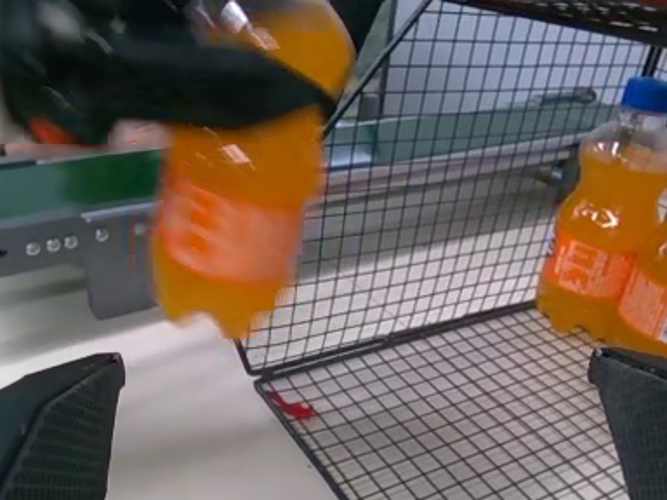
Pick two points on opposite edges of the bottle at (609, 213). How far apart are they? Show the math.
True size ≈ 15.2 cm
Endpoints: (570, 328), (655, 80)
Size in pixels = sqrt((655 - 570)^2 + (328 - 80)^2) = 262 px
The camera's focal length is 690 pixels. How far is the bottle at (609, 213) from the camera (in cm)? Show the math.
Depth = focal length * true size / size in pixels = 690 * 15.2 / 262 = 40.0 cm
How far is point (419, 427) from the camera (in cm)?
38.5
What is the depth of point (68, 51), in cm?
20.1
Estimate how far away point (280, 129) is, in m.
0.22
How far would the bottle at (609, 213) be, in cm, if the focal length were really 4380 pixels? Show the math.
Depth = focal length * true size / size in pixels = 4380 * 15.2 / 262 = 254.1 cm
